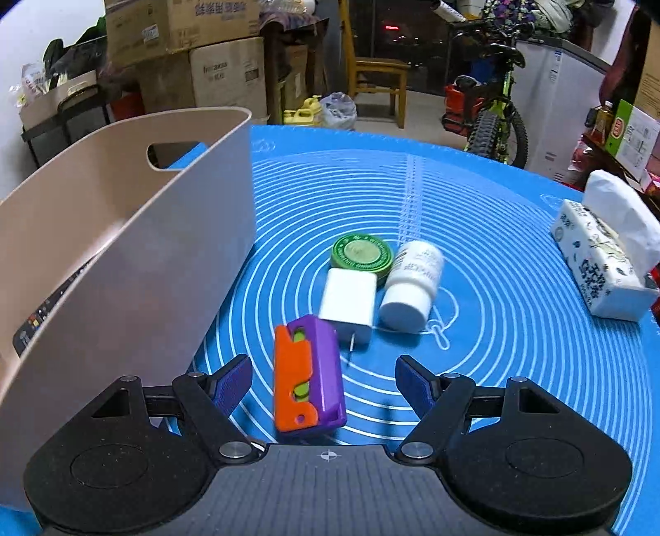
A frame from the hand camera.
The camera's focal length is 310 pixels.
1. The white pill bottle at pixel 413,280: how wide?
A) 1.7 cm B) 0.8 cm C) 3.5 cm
C)
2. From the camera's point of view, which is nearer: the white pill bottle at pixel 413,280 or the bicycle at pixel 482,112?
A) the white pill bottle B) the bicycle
A)
